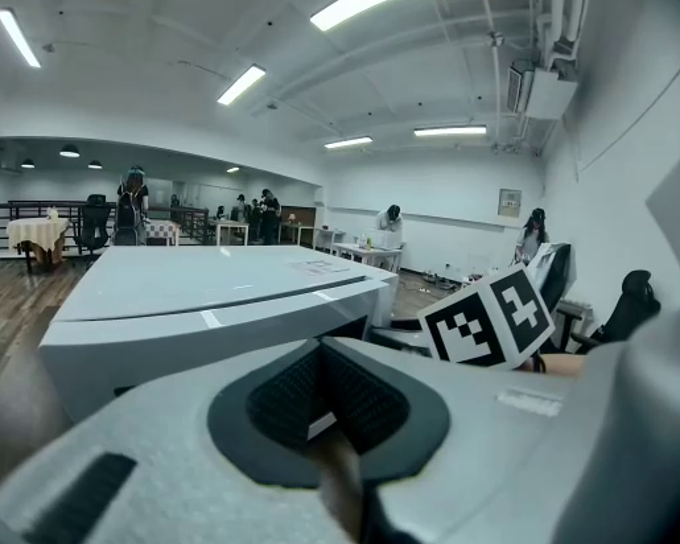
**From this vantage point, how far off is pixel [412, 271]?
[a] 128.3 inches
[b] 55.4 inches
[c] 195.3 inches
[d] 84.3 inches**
c

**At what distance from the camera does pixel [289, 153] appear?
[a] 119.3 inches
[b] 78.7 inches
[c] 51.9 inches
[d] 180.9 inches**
d

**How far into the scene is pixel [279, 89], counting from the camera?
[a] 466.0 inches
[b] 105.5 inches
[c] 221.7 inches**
b

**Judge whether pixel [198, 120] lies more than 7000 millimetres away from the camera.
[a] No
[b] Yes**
a

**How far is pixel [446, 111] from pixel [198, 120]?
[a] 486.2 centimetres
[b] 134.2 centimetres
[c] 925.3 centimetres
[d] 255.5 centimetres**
a

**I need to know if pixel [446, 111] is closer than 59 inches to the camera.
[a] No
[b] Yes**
a

